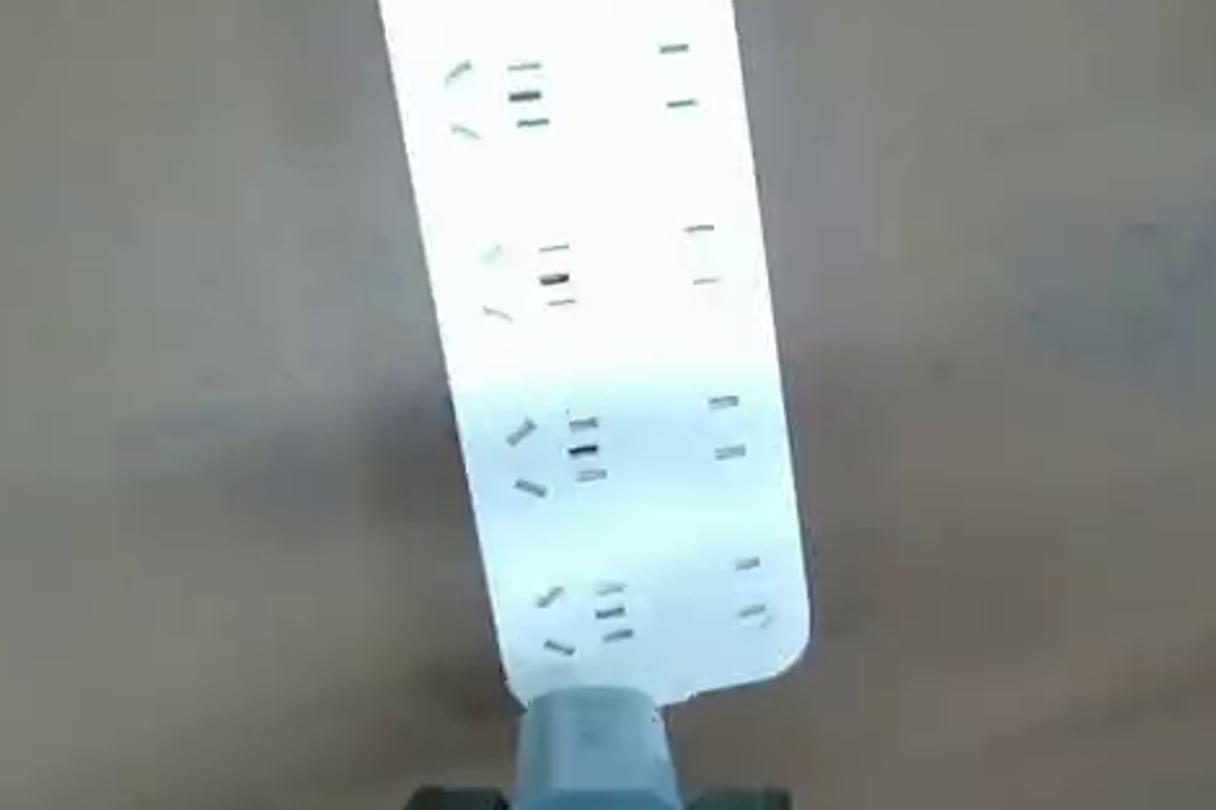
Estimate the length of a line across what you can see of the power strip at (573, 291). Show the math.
Real size ≈ 8.0 cm
Endpoints: (435, 310), (764, 267)
Size in the image = sqrt((764 - 435)^2 + (310 - 267)^2) = 332 px
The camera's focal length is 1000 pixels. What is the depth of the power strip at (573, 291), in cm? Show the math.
Distance = focal length * real size / size in the image = 1000 * 8.0 / 332 = 24.1 cm
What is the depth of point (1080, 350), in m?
0.28
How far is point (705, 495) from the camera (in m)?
0.25
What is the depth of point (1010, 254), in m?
0.28
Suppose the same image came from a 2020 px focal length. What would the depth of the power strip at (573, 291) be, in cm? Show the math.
Distance = focal length * real size / size in the image = 2020 * 8.0 / 332 = 48.7 cm
